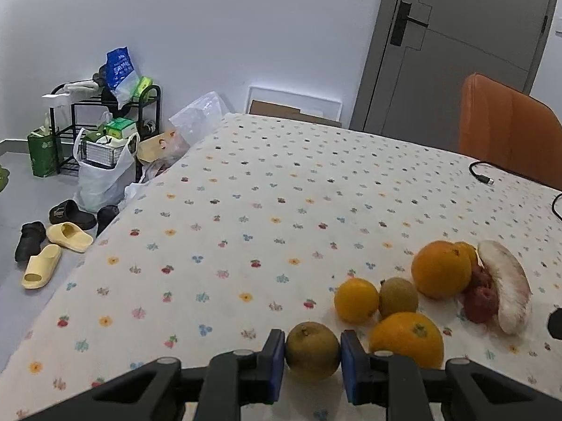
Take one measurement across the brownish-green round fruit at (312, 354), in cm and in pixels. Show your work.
True span ≈ 2.5 cm
Edges: (312, 321), (312, 380)
Span in the image = 380 − 321 = 59 px
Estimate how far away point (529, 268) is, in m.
0.29
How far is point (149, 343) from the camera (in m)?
0.16
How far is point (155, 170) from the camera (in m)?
1.51
